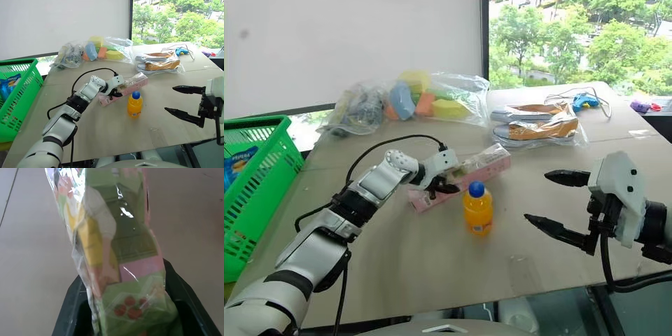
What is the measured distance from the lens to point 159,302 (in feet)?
0.189

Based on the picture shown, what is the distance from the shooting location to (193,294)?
2.54 inches

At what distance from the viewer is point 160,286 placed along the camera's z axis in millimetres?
59

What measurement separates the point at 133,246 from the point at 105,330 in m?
0.038

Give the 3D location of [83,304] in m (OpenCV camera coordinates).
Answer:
(-0.013, 0.023, 0.061)

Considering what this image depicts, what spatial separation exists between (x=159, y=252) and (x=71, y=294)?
0.045 metres

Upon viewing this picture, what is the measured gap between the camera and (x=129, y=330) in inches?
2.28

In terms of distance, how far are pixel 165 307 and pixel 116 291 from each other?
22mm

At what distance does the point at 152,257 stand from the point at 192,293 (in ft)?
0.090

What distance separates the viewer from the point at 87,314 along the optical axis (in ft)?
0.203

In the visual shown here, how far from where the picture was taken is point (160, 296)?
58 mm

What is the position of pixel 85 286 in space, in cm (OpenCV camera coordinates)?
(-1.2, 1.5, 6.2)

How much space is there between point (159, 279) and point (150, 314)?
0.015 m

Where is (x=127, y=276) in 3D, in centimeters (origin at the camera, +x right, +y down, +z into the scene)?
(0.6, 1.0, 5.7)

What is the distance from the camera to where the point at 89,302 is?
0.198 feet

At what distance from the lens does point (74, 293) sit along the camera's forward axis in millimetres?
65

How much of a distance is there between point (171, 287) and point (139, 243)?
28 mm

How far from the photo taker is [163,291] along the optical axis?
59 millimetres
